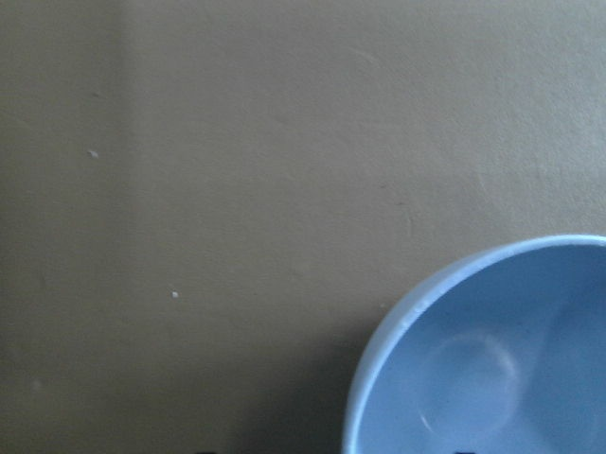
[request] From this vantage point, how far off is pixel 469,417?
[reply] 176 millimeters
[request] Given 400 millimeters, is pixel 99,104 nearer the camera than that?
[reply] yes
[request] Please report the distance between the lens and pixel 448,151.
[reply] 181 millimeters
[request] So how far is pixel 469,417 from pixel 293,191?
[reply] 115 millimeters
[request] Roughly how far is pixel 521,398 from pixel 448,151 in the actual scene?
[reply] 105 millimeters
